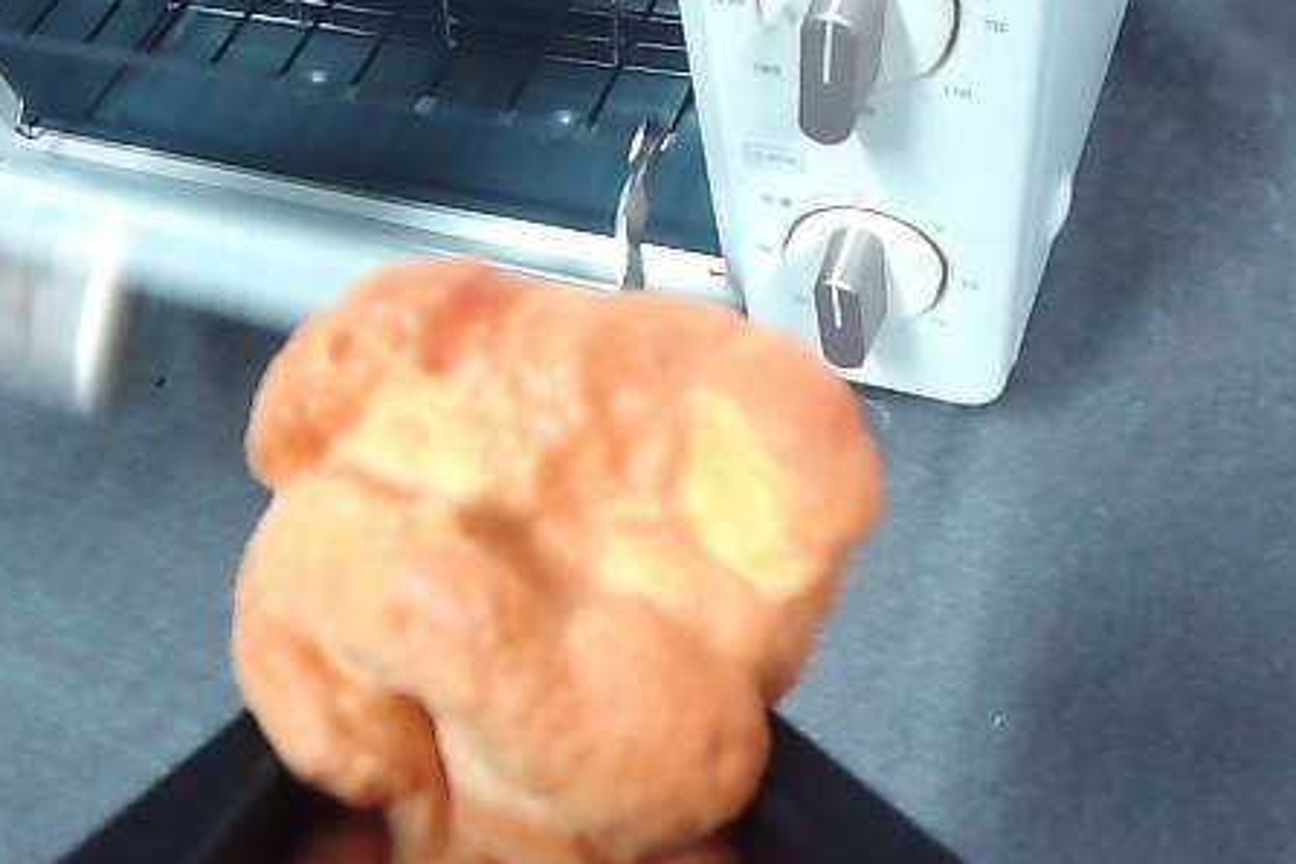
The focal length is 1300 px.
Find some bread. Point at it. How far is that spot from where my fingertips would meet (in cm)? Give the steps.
Where the fingertips would meet: pixel (508, 716), depth ≈ 12.3 cm
Bread: pixel (569, 514), depth ≈ 9.8 cm
Forward = object depth - fingertip depth = 9.8 - 12.3 = -2.5 cm
Right of the fingertips ≈ 0.4 cm
Down from the fingertips ≈ -2.1 cm
Straight-line distance = sqrt(forward^2 + right^2 + down^2) = sqrt((-2.5)^2 + 0.4^2 + (-2.1)^2) = 3.3 cm
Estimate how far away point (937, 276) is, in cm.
29.2
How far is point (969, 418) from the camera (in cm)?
36.4
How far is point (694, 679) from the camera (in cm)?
9.3
